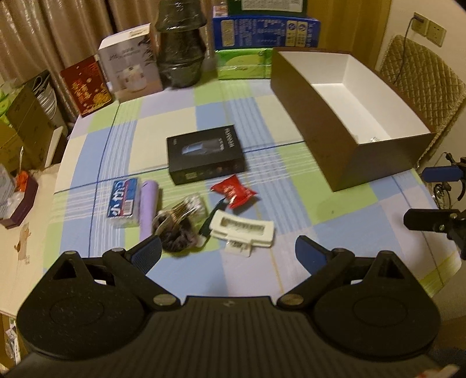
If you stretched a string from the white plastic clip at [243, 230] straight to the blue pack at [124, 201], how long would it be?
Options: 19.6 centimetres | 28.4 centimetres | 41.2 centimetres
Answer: 19.6 centimetres
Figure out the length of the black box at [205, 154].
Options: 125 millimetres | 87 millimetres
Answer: 125 millimetres
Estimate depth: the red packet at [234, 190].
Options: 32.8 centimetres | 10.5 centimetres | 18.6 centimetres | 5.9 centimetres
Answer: 32.8 centimetres
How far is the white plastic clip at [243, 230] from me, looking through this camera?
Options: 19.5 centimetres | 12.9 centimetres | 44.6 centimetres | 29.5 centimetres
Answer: 29.5 centimetres
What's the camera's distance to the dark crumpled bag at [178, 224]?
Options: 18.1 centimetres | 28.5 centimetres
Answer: 28.5 centimetres
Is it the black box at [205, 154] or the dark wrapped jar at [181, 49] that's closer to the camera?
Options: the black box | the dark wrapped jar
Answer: the black box
